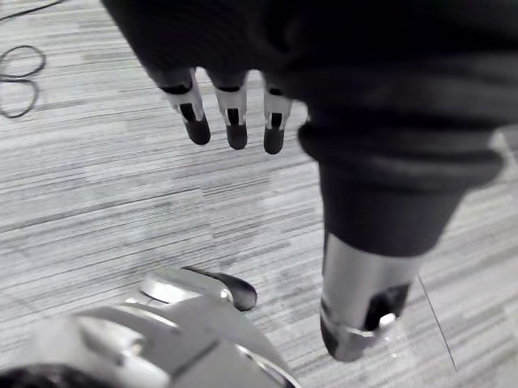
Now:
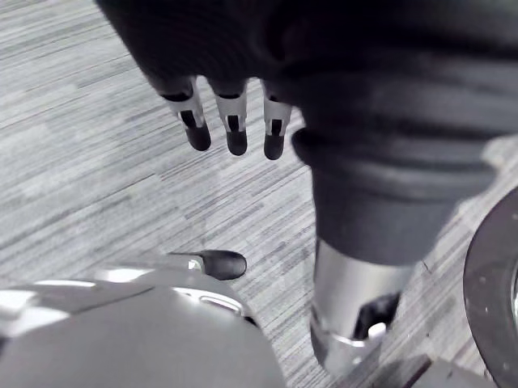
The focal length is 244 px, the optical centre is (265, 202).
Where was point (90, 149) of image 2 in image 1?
[151, 152]
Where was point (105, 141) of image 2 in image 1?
[167, 148]
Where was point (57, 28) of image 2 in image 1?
hidden
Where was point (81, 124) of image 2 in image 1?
[152, 130]
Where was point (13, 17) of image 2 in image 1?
hidden
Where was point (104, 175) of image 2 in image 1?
[156, 177]
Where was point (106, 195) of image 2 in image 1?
[151, 195]
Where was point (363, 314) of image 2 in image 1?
on the gripper
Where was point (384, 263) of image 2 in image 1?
on the gripper
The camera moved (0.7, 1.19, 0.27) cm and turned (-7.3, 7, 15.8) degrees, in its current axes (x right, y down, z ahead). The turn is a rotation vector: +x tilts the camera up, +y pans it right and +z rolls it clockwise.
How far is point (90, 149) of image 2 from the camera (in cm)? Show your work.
In image 1: (151, 152)
Lens distortion: small
Corrected for the turn = (151, 152) rotated by (7.3, -7, -15.8) degrees = (94, 155)
Disparity in y = 155 - 149 = 6 px, too small to triangulate
Depth ≈ 53.0 cm
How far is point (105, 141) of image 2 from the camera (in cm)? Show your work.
In image 1: (167, 148)
Lens distortion: small
Corrected for the turn = (167, 148) rotated by (7.3, -7, -15.8) degrees = (110, 146)
Disparity in x = 110 - 105 = 5 px, too small to triangulate
Depth ≈ 54.0 cm
